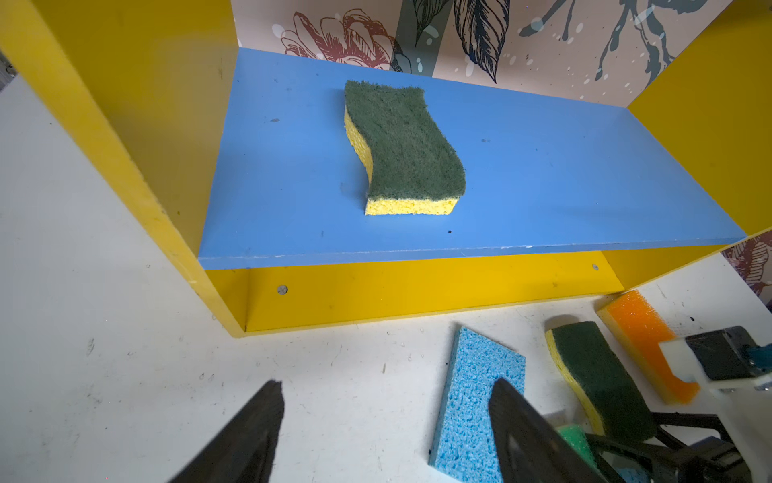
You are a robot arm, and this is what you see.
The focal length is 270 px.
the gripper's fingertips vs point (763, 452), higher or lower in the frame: Higher.
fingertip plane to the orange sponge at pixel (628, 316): 20.5 cm.
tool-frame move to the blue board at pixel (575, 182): 18.2 cm right, 1.5 cm up, 18.5 cm forward.
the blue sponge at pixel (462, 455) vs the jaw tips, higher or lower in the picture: Lower.
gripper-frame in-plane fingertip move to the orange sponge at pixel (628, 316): 32.0 cm right, 15.7 cm down.
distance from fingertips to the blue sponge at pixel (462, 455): 19.9 cm.
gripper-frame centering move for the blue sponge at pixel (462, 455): 6.9 cm right, 17.4 cm down.
